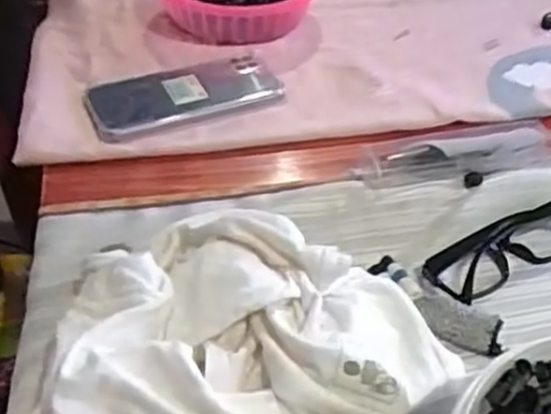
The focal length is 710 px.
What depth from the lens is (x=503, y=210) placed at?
1.706 feet

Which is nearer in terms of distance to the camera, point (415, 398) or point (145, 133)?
point (415, 398)

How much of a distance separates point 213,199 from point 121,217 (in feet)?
0.236

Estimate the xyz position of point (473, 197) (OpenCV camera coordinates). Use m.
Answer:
(0.151, -0.008, 0.537)

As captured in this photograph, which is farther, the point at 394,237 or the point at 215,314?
the point at 394,237

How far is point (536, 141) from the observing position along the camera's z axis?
58.4cm

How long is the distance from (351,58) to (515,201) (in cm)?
28.5

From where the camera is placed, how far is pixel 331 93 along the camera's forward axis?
2.314 ft

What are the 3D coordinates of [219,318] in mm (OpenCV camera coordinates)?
(-30, 61, 387)

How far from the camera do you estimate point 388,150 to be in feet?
1.935

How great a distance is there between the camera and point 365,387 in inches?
14.55

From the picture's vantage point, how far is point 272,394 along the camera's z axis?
370 mm

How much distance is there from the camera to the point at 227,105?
0.690 metres

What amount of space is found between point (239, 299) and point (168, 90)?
0.357 meters

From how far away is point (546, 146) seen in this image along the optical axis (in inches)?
22.96

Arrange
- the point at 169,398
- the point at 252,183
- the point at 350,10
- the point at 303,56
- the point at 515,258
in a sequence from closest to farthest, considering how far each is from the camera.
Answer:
the point at 169,398, the point at 515,258, the point at 252,183, the point at 303,56, the point at 350,10

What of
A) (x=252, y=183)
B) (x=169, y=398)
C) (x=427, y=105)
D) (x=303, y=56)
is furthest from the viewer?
(x=303, y=56)

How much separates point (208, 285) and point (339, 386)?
94 mm

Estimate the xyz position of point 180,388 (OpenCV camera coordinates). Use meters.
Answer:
(-0.048, 0.091, 0.357)

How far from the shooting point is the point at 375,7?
901 millimetres

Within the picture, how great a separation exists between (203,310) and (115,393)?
0.216 feet

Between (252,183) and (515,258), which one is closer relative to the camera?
(515,258)

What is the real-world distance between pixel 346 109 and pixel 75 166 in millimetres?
251
